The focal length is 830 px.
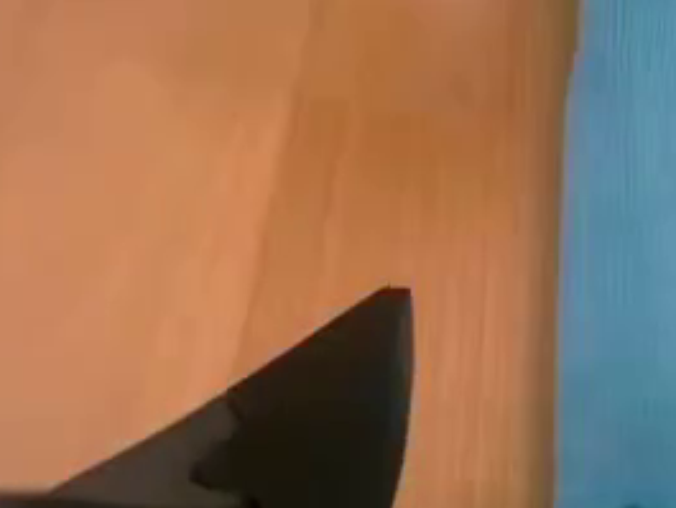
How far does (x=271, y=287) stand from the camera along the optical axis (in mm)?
150

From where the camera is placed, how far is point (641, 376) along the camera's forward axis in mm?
145

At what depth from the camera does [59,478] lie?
132mm

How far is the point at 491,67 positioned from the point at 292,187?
0.06m

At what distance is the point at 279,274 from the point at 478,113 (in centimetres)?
5.7

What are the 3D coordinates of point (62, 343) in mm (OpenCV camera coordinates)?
(-42, 14, 141)

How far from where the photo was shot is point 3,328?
14.1 cm

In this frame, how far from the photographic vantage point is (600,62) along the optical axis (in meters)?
0.17

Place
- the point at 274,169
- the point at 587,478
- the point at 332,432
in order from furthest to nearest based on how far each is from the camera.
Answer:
the point at 274,169 → the point at 587,478 → the point at 332,432

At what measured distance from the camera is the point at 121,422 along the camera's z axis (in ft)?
0.45

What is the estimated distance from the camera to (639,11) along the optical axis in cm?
17.9

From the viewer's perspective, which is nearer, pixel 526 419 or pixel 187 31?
pixel 526 419

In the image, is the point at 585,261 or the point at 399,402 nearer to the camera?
the point at 399,402

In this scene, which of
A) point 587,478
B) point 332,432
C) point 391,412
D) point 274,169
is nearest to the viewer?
point 332,432

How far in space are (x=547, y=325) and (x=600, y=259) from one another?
17 mm

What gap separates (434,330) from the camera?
15.1 centimetres

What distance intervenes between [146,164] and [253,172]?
0.73 inches

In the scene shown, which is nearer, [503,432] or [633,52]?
[503,432]

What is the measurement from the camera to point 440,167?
0.549ft

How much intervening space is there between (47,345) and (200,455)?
3.11 inches

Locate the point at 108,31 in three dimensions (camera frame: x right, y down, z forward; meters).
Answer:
(-0.043, -0.043, 0.170)

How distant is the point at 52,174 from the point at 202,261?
3.0 cm

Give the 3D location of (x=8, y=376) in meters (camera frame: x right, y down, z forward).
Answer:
(-0.048, 0.018, 0.138)
